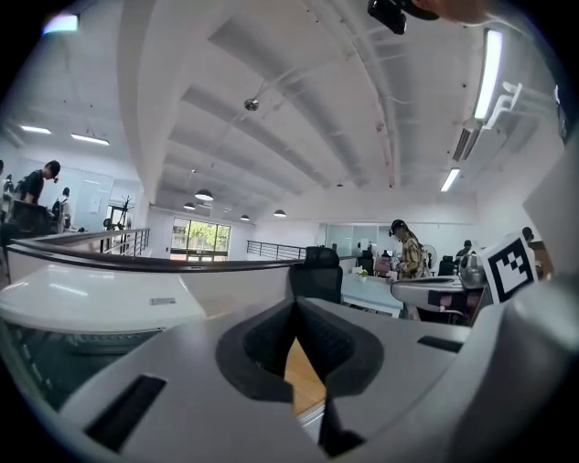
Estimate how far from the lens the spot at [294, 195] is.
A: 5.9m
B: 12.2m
A
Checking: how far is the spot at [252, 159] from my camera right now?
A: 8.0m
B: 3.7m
B
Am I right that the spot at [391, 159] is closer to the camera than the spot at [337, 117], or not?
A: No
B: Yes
A
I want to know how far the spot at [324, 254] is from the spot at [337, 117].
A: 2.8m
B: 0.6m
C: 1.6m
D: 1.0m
A
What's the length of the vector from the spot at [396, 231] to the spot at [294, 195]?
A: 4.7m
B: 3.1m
A
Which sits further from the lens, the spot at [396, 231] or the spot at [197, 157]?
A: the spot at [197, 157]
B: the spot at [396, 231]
A
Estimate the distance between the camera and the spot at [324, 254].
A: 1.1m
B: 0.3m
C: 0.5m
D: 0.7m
A
